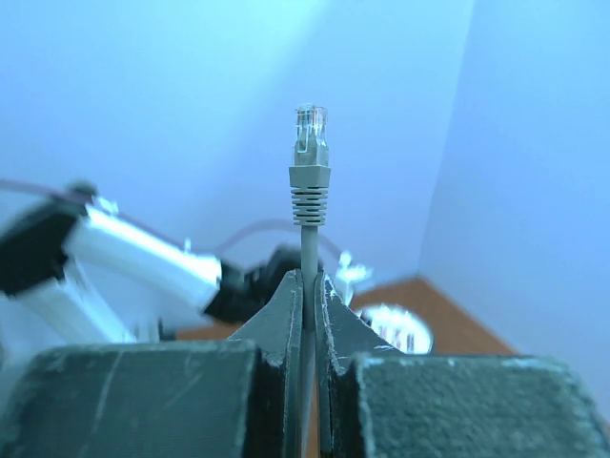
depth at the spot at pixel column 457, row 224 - 96.9cm
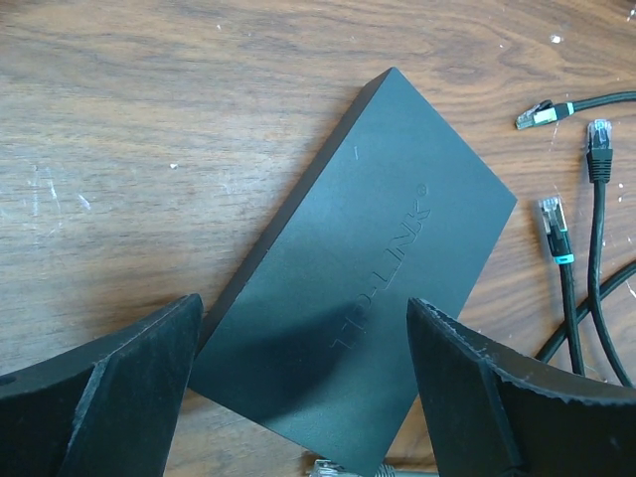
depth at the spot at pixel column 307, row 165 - 18.3cm
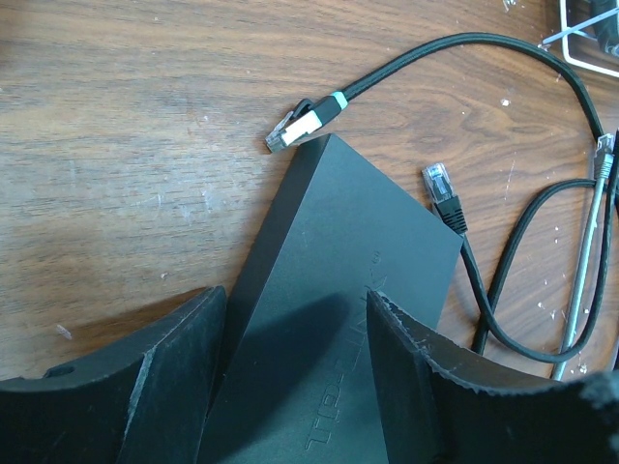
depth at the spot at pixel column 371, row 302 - 13.5cm
